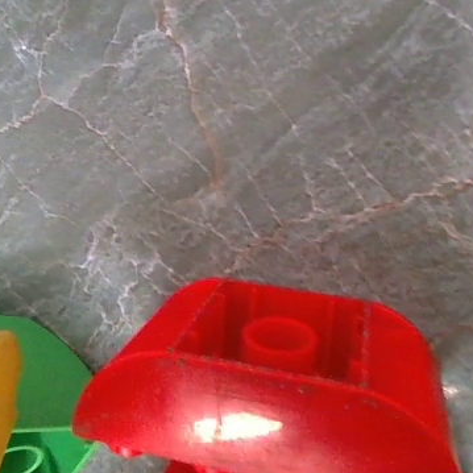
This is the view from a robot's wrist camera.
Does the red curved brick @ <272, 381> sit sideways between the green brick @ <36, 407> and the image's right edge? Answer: yes
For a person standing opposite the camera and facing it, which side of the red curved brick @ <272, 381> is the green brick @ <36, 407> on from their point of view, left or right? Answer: right
